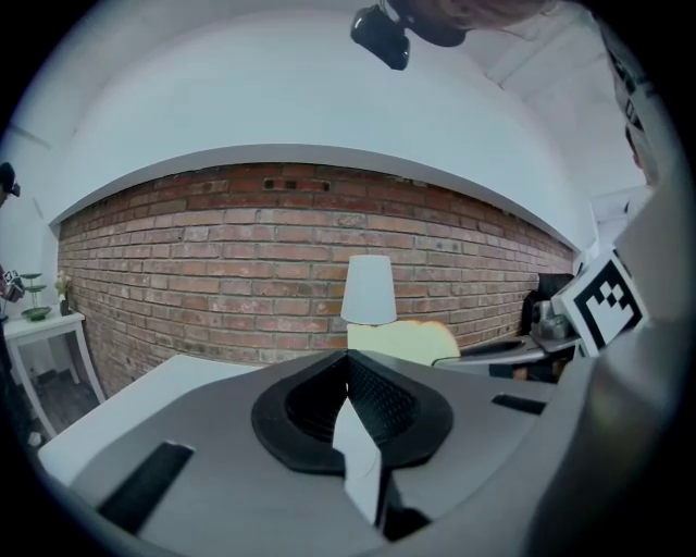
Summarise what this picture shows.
A fisheye view from a gripper shows its dark jaws holding a pale, pointed object over a white surface, with a pale yellow item and a white tapered object in front of a brick wall.
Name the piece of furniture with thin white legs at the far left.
A white side table
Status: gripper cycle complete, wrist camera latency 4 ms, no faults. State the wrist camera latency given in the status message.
4 ms
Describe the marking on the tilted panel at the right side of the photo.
It has a black and white square marker pattern, like a fiducial tag.
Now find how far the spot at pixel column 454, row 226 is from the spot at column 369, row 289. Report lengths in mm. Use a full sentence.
The distance from the spot at column 369, row 289 to the spot at pixel column 454, row 226 is 494 mm.
